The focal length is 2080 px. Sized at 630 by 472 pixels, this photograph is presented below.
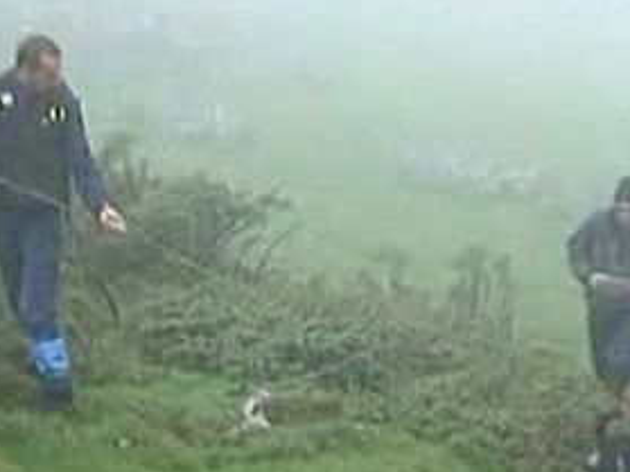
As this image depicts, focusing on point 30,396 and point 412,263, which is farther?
point 412,263

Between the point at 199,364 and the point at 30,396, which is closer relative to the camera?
the point at 30,396

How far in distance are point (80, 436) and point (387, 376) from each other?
13.2 feet

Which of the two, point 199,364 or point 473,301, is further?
point 473,301

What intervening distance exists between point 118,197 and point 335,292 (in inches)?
97.2

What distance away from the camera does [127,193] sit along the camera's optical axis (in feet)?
67.0

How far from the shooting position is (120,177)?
20814mm

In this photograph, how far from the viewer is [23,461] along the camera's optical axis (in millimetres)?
11873

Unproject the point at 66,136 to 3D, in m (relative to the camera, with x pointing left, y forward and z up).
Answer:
(1.53, 12.78, 0.61)

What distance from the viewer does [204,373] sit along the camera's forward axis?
15.5 metres

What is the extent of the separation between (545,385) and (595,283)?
857 mm

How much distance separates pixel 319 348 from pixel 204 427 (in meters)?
2.53

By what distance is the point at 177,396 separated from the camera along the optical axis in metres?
14.5

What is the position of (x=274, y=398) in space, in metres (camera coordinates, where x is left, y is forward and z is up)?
(0.28, 14.54, -1.14)

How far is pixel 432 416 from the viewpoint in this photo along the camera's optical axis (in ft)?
48.3

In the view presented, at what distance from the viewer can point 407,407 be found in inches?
589

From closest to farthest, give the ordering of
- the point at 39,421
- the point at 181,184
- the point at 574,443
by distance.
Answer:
the point at 39,421
the point at 574,443
the point at 181,184

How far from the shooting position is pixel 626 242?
15.8m

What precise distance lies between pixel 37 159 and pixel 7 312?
45.9 inches

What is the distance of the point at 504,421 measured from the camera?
581 inches

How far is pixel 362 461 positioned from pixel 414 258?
2273cm

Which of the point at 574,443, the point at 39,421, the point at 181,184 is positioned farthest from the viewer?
the point at 181,184

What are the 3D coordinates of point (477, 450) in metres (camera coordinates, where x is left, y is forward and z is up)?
(-1.11, 14.20, -1.46)
